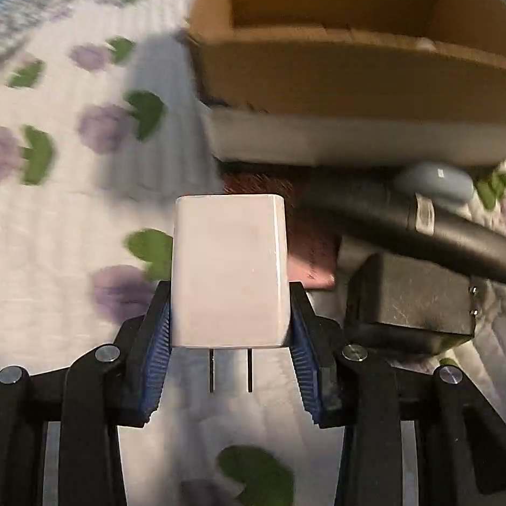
**Question:** Toward the cardboard box seen at (x=336, y=47): must the white plug block seen at (x=230, y=284) shift left or right in the frame?
**Answer:** Right.

**Question:** Vertically in the image, from the white plug block seen at (x=230, y=284) to the cardboard box seen at (x=336, y=47): up or down?
**Answer:** Up.

**Question:** if the fingers only open to 4.5 centimeters, is the white plug block seen at (x=230, y=284) too wide for them? Return a boolean.
**Answer:** False

